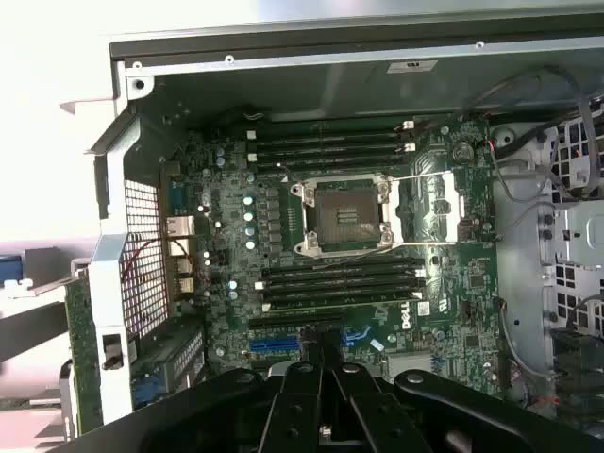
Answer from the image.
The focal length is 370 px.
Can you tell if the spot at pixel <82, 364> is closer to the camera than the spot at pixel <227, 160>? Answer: yep
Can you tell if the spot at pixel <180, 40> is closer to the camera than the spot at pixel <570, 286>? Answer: yep
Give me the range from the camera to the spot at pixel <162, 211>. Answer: 32.0 cm
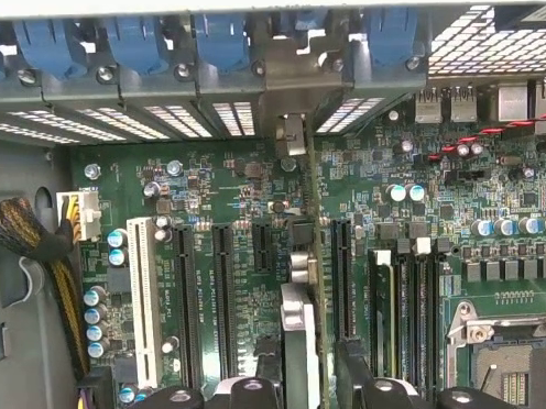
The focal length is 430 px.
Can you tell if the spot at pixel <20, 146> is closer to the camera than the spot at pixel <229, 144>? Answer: yep
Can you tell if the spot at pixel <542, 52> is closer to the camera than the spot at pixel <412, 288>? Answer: yep
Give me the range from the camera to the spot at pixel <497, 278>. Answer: 22.3 cm
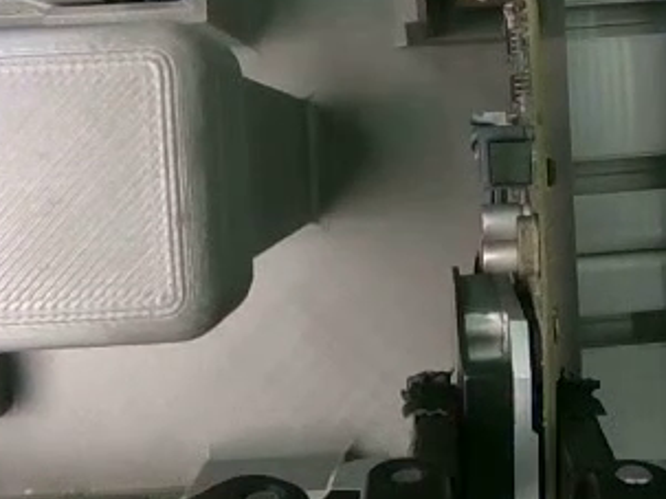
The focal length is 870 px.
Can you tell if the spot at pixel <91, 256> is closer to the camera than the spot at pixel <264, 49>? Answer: yep
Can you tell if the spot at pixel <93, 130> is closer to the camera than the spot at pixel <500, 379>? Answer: yep
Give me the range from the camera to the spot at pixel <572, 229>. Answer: 21.3 cm
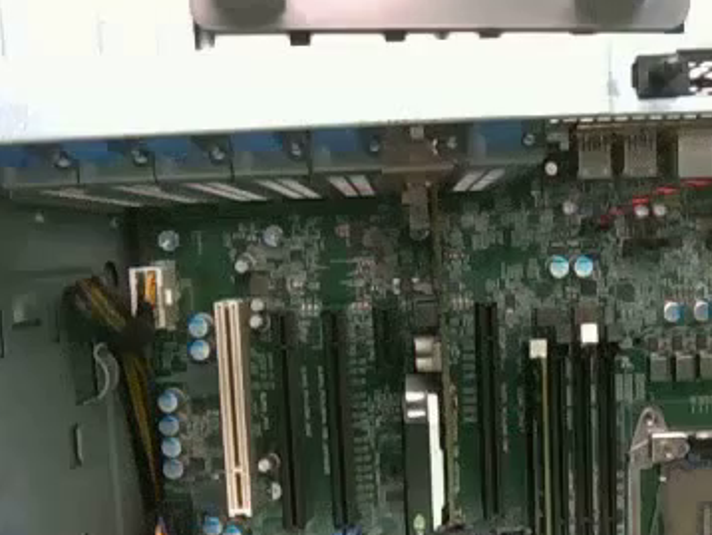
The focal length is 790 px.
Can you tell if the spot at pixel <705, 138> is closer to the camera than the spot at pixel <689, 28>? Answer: yep
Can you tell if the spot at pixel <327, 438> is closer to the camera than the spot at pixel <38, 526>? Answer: nope
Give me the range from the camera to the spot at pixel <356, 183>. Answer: 25.7 cm
